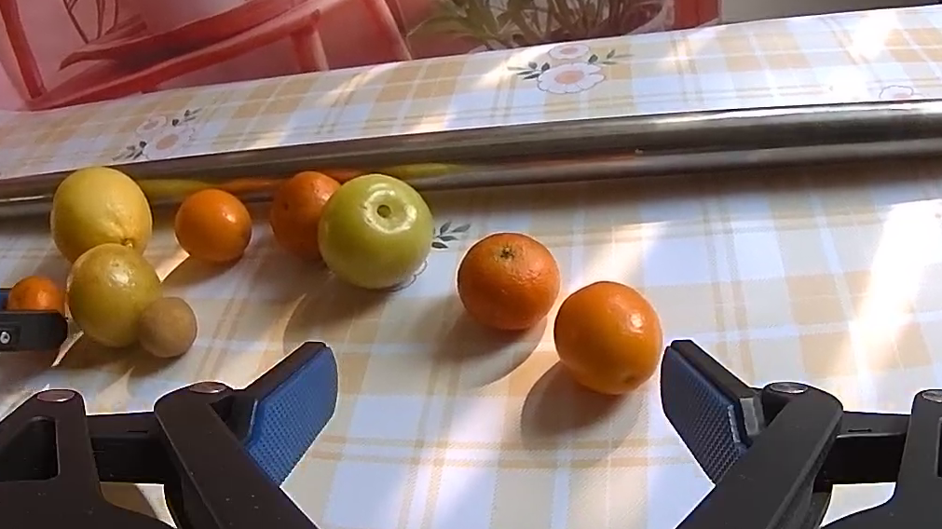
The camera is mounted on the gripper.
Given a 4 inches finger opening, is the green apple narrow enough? yep
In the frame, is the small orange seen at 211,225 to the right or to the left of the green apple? left
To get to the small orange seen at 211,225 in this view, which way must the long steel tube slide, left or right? left
